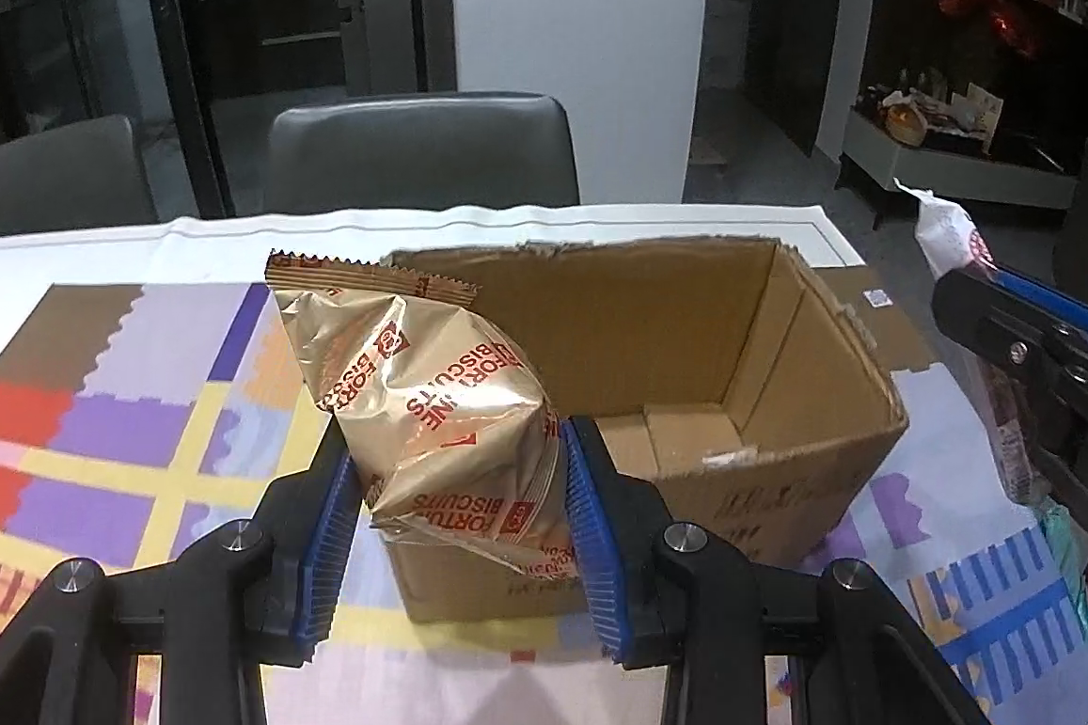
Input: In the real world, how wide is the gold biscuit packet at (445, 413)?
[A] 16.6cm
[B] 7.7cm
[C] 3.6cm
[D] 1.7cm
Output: [C] 3.6cm
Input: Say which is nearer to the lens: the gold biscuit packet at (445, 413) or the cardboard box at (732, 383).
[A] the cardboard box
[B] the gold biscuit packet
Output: [B] the gold biscuit packet
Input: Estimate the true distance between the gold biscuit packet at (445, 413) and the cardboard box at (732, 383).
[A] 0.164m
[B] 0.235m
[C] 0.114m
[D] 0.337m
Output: [D] 0.337m
